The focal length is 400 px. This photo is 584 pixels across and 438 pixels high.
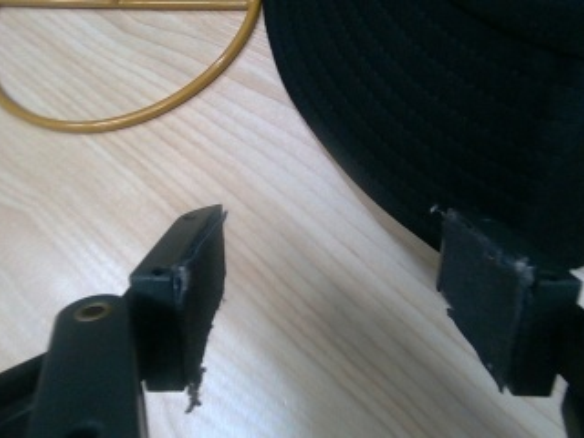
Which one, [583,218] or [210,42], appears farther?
[210,42]

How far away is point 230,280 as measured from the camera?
15.7cm

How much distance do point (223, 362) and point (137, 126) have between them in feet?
0.38

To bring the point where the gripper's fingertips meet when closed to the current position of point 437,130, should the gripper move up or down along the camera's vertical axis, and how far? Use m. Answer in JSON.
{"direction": "up", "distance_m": 0.037}

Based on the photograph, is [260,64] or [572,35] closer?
[572,35]

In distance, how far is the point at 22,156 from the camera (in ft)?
0.63

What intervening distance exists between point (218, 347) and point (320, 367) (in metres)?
0.04

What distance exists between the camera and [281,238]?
0.527 ft

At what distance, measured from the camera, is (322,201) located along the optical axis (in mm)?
164

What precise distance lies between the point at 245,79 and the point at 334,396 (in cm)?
14.5

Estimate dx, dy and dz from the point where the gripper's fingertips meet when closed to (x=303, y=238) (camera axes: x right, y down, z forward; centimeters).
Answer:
(-0.4, 0.1, 4.7)

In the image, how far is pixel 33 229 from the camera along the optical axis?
0.18 metres

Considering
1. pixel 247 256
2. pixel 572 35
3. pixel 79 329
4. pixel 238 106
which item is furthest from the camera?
pixel 238 106

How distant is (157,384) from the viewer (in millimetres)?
74

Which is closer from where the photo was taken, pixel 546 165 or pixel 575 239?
pixel 546 165

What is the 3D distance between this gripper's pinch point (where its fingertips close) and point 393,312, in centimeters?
5.2

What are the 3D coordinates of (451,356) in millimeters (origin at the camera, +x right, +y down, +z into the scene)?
(56, 48, 138)

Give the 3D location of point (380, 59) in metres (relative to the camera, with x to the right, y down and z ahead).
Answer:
(0.035, -0.062, 0.154)

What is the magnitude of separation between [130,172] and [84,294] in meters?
0.06

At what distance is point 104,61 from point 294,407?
19.0 cm

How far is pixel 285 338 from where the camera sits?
147 mm

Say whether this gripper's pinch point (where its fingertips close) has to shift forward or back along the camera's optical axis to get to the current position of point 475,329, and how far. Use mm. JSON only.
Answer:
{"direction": "back", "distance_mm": 30}

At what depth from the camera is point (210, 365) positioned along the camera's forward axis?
0.15m

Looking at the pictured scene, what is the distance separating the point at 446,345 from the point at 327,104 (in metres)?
0.10

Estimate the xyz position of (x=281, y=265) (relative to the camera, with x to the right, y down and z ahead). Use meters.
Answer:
(-0.004, 0.018, 0.157)

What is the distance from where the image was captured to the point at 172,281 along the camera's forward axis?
70 mm

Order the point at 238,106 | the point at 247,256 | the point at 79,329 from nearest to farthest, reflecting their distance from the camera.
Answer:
1. the point at 79,329
2. the point at 247,256
3. the point at 238,106
